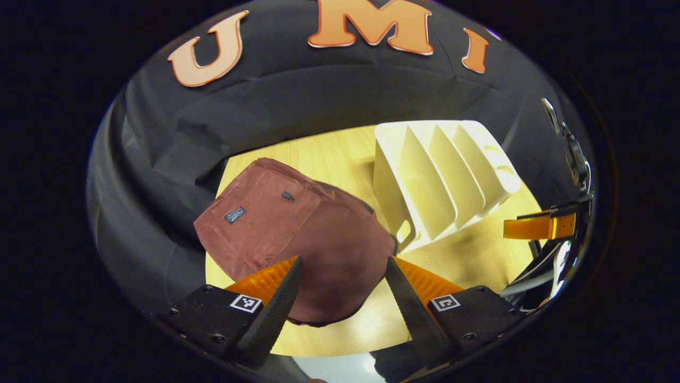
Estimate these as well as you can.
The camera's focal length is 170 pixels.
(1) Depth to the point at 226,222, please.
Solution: 32.2 centimeters
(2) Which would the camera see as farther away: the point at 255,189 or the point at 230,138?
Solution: The point at 230,138
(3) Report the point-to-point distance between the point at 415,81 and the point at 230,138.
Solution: 66.7 centimeters
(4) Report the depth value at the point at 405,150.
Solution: 37.8 centimeters
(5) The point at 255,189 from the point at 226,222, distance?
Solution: 11.4 centimeters
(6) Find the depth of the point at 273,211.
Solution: 35.1 centimeters
